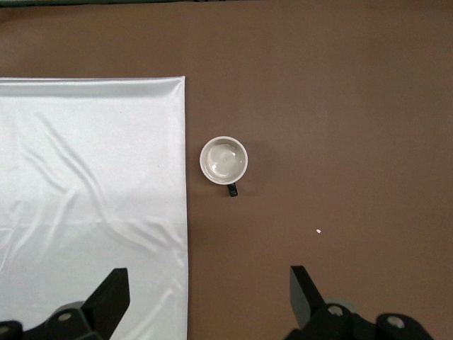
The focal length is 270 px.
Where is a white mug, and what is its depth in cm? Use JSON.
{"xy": [224, 159], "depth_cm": 61.5}
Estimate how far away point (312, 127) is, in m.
0.614
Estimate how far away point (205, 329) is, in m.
0.639
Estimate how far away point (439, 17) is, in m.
0.596
